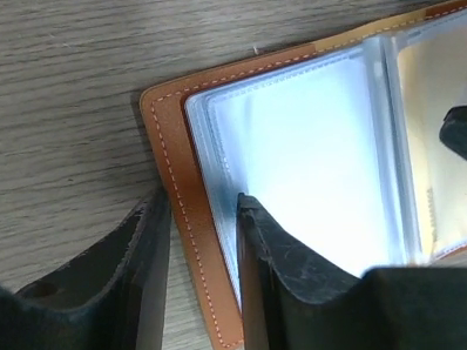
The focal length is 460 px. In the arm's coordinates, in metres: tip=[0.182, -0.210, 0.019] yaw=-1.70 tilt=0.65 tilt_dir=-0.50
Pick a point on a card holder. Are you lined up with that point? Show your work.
Card holder: pixel (162, 102)
Spot straight below the gripper: (198, 201)
Gap right in the image ≈ -0.011 m
Gap up in the image ≈ 0.034 m
Image right, in the arm's axes = (cos(yaw), sin(yaw)) = (cos(-1.70), sin(-1.70)) = (-0.129, -0.992)
Image up, in the arm's axes = (-sin(yaw), cos(yaw)) = (0.992, -0.129)
Move = gap right × image right + gap up × image up = -0.011 × (-0.129, -0.992) + 0.034 × (0.992, -0.129) = (0.035, 0.007) m
Target = tip + move = (0.182, -0.210) + (0.035, 0.007) = (0.217, -0.203) m
Distance to move = √(0.035² + 0.007²) = 0.036 m
Lined up (within 0.02 m)? 0.036 ≥ 0.02, so no
